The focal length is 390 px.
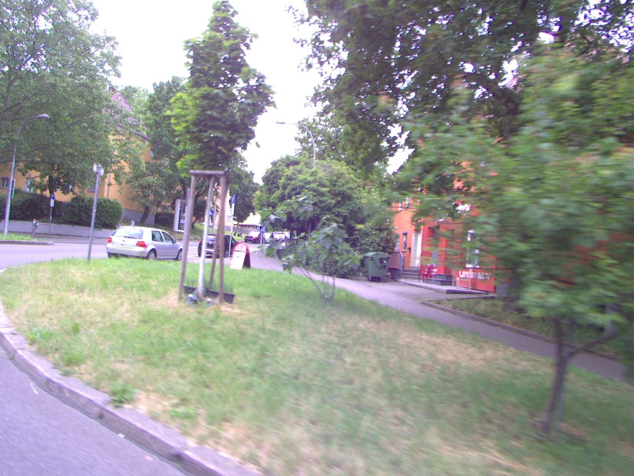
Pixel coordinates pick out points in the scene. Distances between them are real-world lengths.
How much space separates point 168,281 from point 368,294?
23.2 feet

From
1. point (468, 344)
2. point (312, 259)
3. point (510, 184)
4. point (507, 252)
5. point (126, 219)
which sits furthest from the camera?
point (126, 219)

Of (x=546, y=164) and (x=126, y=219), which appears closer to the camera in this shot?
(x=546, y=164)

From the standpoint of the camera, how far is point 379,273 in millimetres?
19586

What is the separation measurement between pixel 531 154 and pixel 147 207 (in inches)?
1780

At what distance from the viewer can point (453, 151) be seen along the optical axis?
3.28m

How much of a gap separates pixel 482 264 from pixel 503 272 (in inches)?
6.5

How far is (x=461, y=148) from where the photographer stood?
10.2 ft

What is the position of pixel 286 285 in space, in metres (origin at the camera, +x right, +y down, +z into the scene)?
(-0.90, 1.31, 11.22)

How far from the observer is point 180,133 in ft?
22.3

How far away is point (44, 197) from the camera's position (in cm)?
3908

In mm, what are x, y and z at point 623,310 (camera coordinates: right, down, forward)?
(2141, 490, 2843)

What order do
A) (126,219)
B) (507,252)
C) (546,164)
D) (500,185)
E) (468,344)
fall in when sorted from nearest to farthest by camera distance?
(546,164) < (507,252) < (500,185) < (468,344) < (126,219)

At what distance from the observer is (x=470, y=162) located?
3643mm

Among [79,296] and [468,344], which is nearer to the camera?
[79,296]

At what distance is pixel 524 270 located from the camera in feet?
9.30

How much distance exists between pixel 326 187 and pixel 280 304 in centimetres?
1323

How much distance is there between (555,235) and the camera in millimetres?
2651

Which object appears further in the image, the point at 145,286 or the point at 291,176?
the point at 291,176

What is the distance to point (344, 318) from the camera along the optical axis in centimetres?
747

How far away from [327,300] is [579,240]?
656 centimetres

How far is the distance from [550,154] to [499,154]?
59cm

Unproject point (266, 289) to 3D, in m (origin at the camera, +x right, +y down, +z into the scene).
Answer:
(-1.20, 1.15, 9.04)
